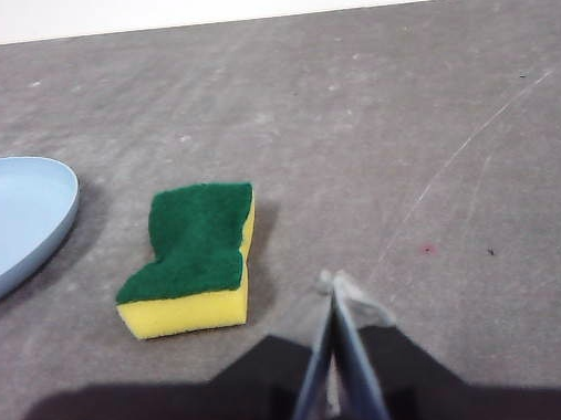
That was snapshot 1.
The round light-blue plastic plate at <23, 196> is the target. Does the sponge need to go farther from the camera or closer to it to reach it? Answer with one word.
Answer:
farther
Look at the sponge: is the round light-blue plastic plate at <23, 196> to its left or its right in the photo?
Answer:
left
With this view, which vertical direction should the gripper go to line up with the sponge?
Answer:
down
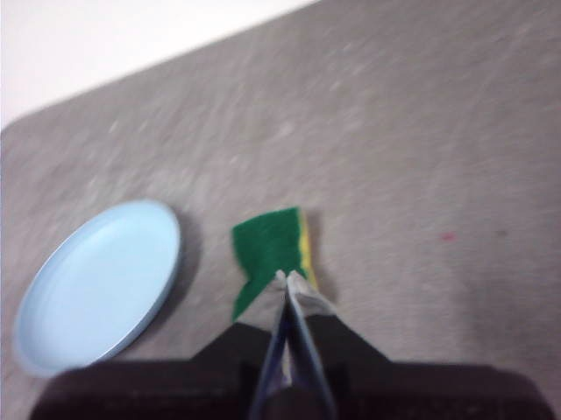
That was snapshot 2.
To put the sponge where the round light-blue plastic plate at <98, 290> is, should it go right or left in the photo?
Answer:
left
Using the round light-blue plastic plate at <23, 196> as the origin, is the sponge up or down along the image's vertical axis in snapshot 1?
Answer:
down
